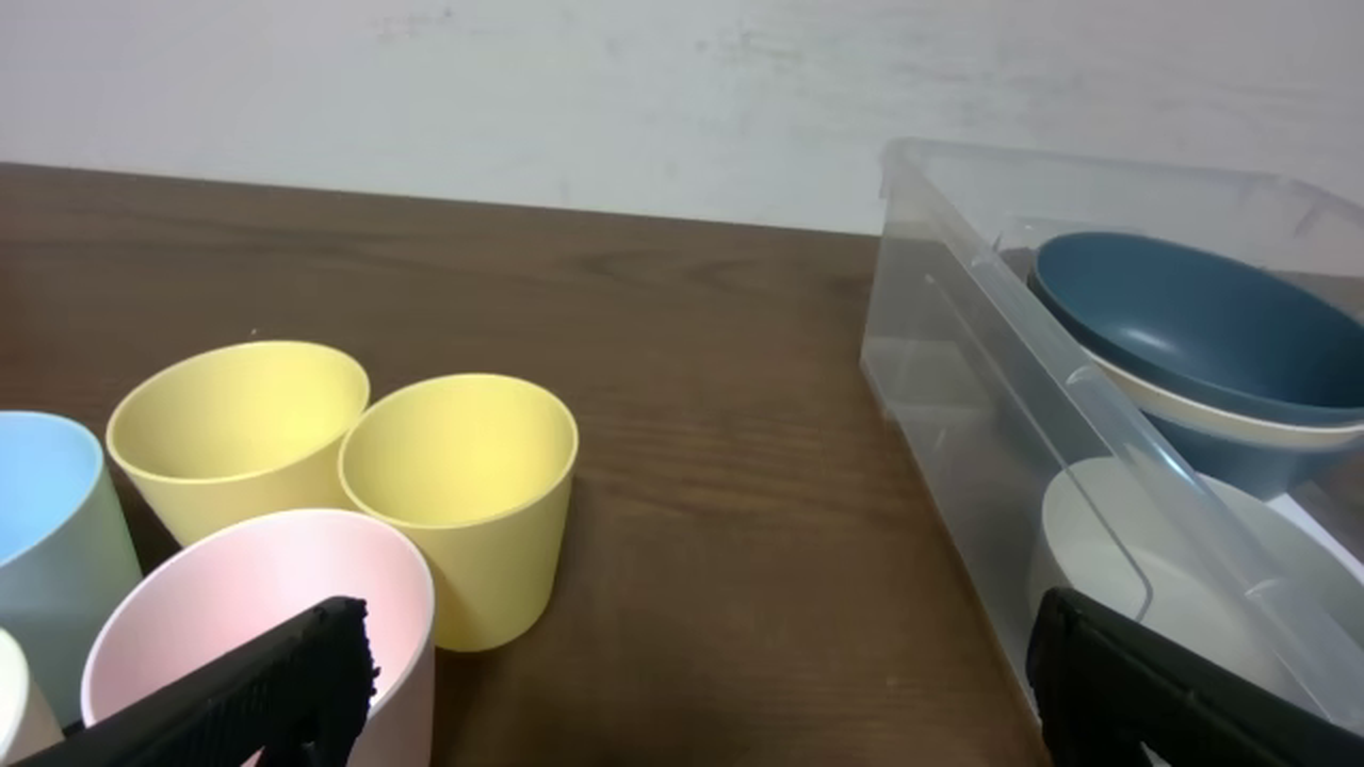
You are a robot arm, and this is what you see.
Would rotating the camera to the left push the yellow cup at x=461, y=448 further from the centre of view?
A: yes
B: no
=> B
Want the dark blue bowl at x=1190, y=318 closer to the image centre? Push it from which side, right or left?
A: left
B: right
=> B
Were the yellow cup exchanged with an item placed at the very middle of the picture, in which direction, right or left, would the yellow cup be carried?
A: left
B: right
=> B
